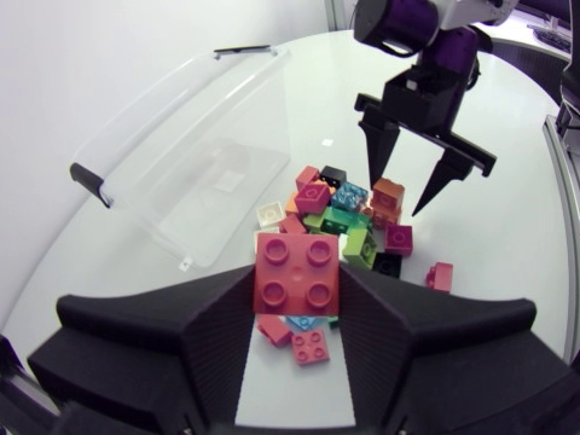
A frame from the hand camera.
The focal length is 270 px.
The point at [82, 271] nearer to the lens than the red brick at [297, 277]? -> No.
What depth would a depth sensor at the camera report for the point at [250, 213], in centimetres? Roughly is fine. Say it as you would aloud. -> Thirty-eight centimetres.
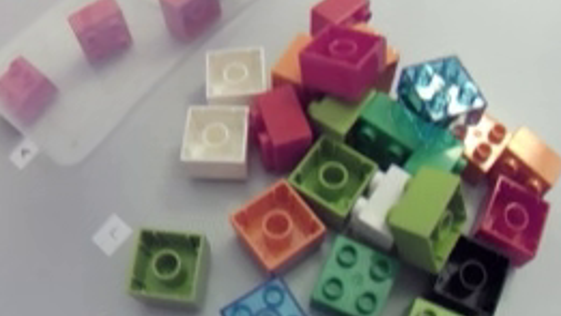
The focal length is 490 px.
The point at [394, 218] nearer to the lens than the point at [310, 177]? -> Yes.
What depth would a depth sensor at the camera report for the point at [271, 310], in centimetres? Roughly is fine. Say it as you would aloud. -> Twenty centimetres.
